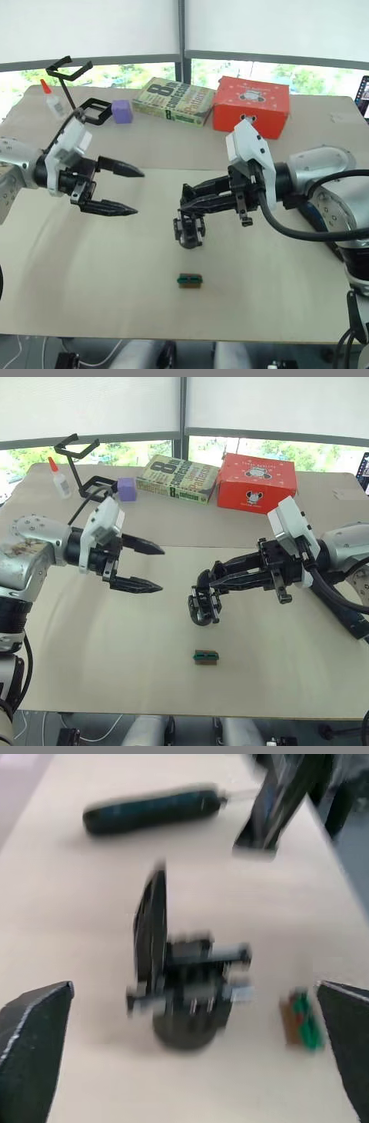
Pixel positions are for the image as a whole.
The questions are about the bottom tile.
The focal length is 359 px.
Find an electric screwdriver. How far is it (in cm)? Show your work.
Position in the image: (151, 810)
Edges: (152, 794), (157, 825)
Size in pixels = √((157 - 152)² + (825 - 794)²) = 31 px
Physical size ≈ 3.6 cm
Depth = focal length · physical size / size in pixels = 359 · 3.6 / 31 = 41.7 cm
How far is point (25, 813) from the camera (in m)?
0.47
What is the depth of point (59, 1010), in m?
0.09
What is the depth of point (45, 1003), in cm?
8.0
